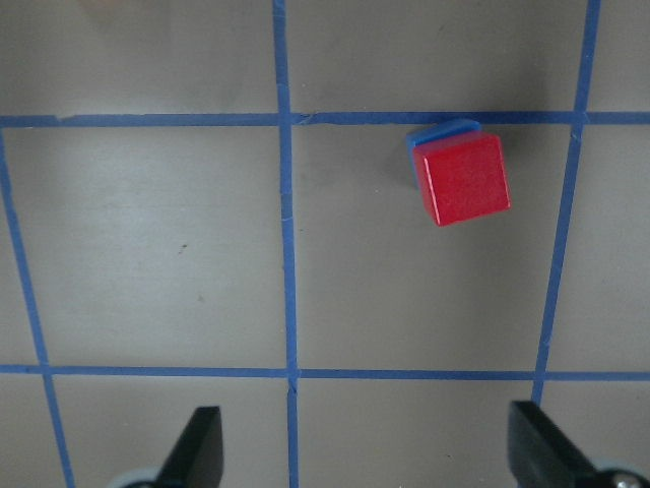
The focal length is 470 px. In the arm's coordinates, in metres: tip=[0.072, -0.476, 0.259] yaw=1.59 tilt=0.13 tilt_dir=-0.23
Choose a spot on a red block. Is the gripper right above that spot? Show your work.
Red block: at (461, 172)
Going straight down, the gripper lands at: (350, 239)
Error right in the picture ≈ 0.070 m
Error up in the picture ≈ 0.067 m
Picture right, in the arm's axes = (cos(yaw), sin(yaw)) = (cos(1.59), sin(1.59)) = (-0.019, 1.000)
Picture up, in the arm's axes = (-sin(yaw), cos(yaw)) = (-1.000, -0.019)
Move = error right × picture right + error up × picture up = 0.070 × (-0.019, 1.000) + 0.067 × (-1.000, -0.019) = (-0.068, 0.069) m
Target = tip + move = (0.072, -0.476) + (-0.068, 0.069) = (0.004, -0.407) m
Length of the move = √((-0.068)² + 0.069²) = 0.097 m
Lined up (within 0.02 m)? 0.097 ≥ 0.02, so no
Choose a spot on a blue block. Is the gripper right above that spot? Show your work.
Blue block: at (459, 126)
Going straight down, the gripper lands at: (350, 239)
Error right in the picture ≈ 0.079 m
Error up in the picture ≈ 0.096 m
Picture right, in the arm's axes = (cos(yaw), sin(yaw)) = (cos(1.59), sin(1.59)) = (-0.019, 1.000)
Picture up, in the arm's axes = (-sin(yaw), cos(yaw)) = (-1.000, -0.019)
Move = error right × picture right + error up × picture up = 0.079 × (-0.019, 1.000) + 0.096 × (-1.000, -0.019) = (-0.098, 0.077) m
Target = tip + move = (0.072, -0.476) + (-0.098, 0.077) = (-0.026, -0.399) m
Length of the move = √((-0.098)² + 0.077²) = 0.125 m
Lined up (within 0.02 m)? 0.125 ≥ 0.02, so no
